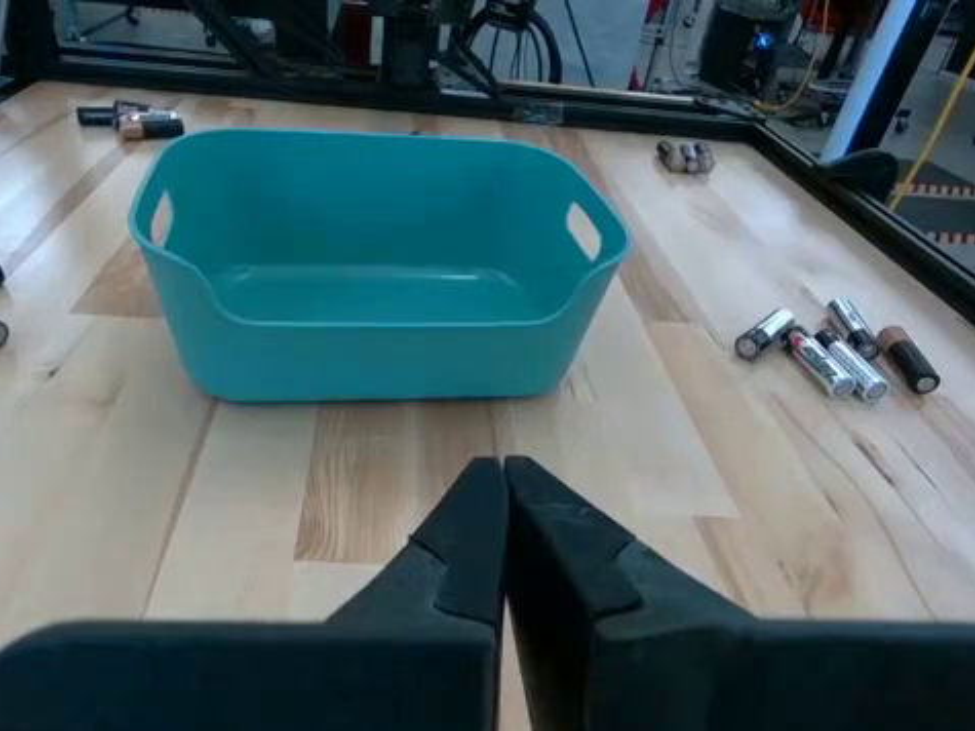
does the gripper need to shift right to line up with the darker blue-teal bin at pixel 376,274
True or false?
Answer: false
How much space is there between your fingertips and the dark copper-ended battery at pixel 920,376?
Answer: I'd put it at 34.5 centimetres.
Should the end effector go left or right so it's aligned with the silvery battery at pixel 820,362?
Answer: From what I can see, right.
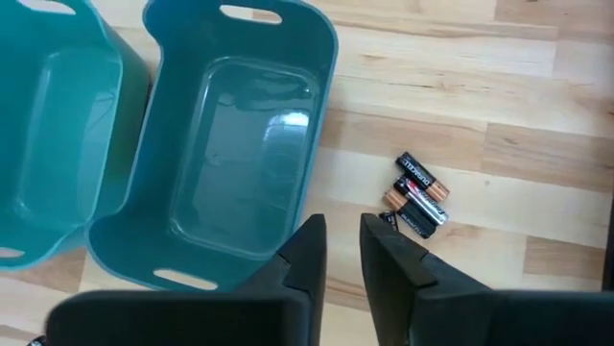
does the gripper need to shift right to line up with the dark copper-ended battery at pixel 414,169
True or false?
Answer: true
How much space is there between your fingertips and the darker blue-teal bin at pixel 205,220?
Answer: I'd put it at 19.8 centimetres.
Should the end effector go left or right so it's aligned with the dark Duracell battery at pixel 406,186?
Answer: From what I can see, right.
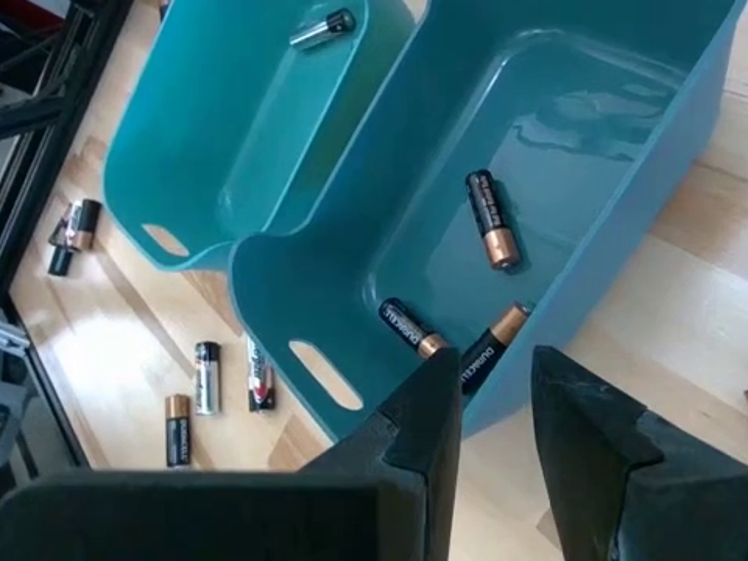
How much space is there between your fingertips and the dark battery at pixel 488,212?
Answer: I'd put it at 13.9 centimetres.
